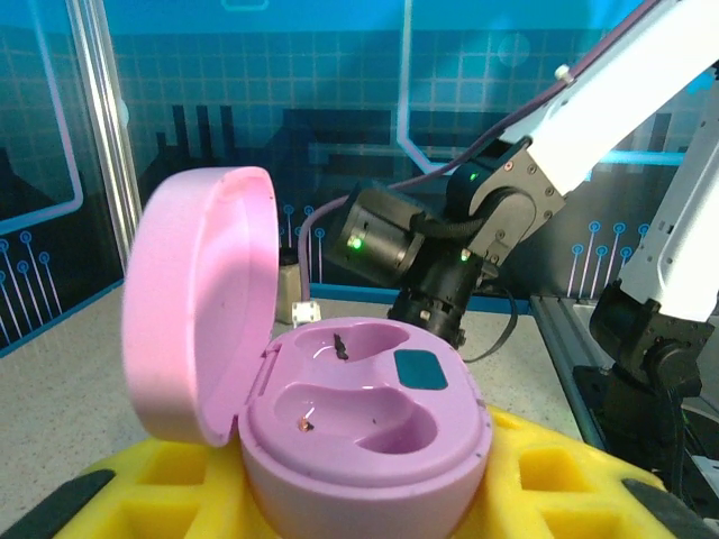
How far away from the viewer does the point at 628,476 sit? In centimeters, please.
6.5 cm
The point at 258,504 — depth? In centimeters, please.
6.9 cm
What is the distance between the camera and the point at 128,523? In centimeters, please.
6.2 cm
